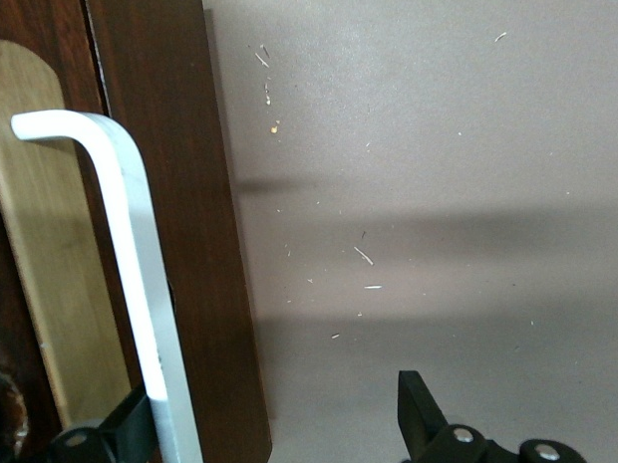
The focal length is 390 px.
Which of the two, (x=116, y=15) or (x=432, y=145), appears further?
(x=432, y=145)

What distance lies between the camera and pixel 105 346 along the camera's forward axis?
145mm

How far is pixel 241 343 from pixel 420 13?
23.1cm

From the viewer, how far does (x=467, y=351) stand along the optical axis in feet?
0.849

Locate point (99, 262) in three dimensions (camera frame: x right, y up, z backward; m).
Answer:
(-0.080, -0.012, -0.147)

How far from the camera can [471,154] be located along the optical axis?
0.231m

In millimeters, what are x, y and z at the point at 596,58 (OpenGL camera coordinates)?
(154, 93, -206)

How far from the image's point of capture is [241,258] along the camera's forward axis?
0.276 meters

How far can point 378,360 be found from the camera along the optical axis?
0.276 meters

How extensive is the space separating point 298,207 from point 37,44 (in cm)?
16.5

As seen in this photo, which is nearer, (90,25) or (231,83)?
(90,25)

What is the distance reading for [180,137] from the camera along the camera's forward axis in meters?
0.202

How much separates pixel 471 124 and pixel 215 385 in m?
0.211

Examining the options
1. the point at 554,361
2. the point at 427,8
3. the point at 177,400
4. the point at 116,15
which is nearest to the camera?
the point at 177,400

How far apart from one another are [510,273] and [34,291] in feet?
0.804

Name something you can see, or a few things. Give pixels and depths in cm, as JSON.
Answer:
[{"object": "handle", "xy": [138, 281], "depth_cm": 11.8}]

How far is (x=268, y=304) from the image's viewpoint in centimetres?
28.5

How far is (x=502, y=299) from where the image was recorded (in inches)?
9.68
